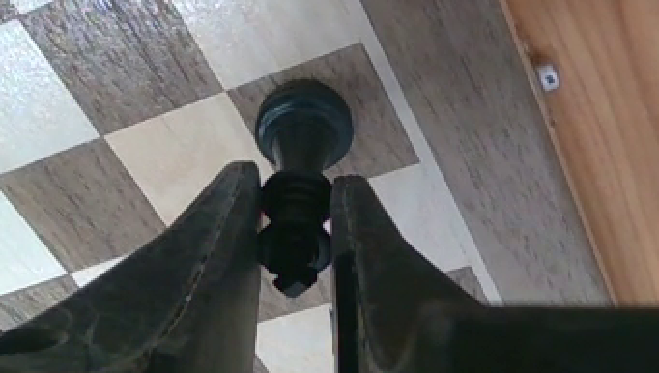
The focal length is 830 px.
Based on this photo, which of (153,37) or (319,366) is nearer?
(153,37)

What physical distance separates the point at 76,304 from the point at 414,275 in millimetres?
37

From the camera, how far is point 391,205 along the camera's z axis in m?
0.180

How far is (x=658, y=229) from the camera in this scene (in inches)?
8.29

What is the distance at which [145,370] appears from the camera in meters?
0.062

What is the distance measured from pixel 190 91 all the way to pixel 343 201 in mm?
55

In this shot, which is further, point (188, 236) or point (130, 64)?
point (130, 64)

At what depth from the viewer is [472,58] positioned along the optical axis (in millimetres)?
156

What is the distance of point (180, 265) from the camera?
10.0 centimetres

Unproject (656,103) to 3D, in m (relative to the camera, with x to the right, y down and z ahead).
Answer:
(0.074, -0.019, 0.188)

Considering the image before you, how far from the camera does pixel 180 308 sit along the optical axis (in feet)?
0.284

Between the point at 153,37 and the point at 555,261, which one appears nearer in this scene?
the point at 153,37

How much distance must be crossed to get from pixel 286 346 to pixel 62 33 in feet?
0.312

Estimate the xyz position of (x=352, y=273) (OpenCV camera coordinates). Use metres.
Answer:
(0.003, 0.010, 0.096)

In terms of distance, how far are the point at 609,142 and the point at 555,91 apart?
20 mm

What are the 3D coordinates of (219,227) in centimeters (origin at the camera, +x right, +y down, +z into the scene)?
(-1.5, 0.5, 11.5)

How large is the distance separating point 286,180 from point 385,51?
3.4 cm

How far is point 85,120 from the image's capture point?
17.2 centimetres

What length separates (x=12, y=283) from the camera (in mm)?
204

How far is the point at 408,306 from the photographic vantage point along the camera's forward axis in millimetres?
87

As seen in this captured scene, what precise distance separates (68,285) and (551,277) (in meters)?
0.113

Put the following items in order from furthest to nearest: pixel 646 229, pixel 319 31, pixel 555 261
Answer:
1. pixel 646 229
2. pixel 555 261
3. pixel 319 31

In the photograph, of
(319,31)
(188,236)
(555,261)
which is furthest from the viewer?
(555,261)
